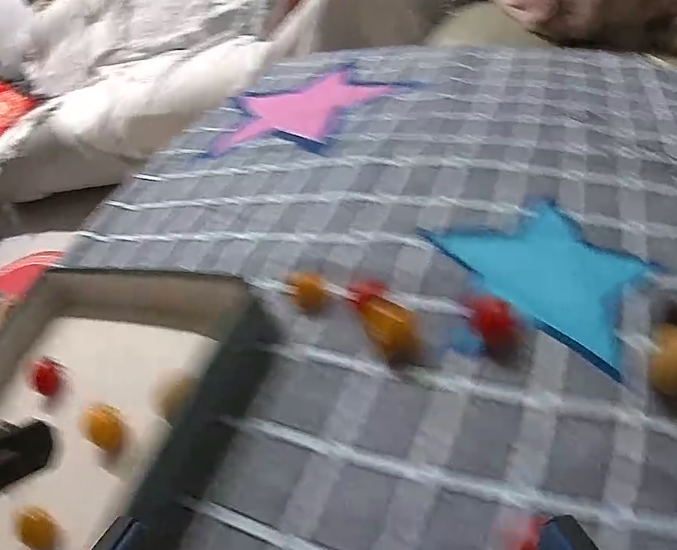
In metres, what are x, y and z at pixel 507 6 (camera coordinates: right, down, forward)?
(0.305, -0.528, 0.755)

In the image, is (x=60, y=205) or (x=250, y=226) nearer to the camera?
(x=250, y=226)

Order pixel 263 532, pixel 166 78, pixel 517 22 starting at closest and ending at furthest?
pixel 263 532 < pixel 517 22 < pixel 166 78

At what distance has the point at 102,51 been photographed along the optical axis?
183.9 centimetres

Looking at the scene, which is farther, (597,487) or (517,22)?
(517,22)

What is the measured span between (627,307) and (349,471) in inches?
5.97

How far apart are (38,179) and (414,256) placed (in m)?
2.101

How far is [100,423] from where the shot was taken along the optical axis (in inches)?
7.96

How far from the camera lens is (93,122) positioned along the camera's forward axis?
137.6 cm

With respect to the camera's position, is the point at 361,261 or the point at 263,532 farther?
the point at 361,261

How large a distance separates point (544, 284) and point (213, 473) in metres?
0.181

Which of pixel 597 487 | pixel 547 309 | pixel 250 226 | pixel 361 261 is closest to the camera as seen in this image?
pixel 597 487

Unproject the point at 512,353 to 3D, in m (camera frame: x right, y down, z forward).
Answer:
(0.076, 0.032, 0.197)

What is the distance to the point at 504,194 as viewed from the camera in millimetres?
281

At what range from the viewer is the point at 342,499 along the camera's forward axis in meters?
0.168

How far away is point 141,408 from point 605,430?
0.724ft

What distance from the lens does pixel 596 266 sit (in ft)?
0.726

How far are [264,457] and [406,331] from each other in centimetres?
8.2

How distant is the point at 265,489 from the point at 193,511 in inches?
1.38

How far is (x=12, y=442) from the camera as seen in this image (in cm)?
12.5

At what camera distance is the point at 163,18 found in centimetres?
163.3

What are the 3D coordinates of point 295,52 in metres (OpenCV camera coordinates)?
(-0.088, -0.479, 0.929)

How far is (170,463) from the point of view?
17.5 cm
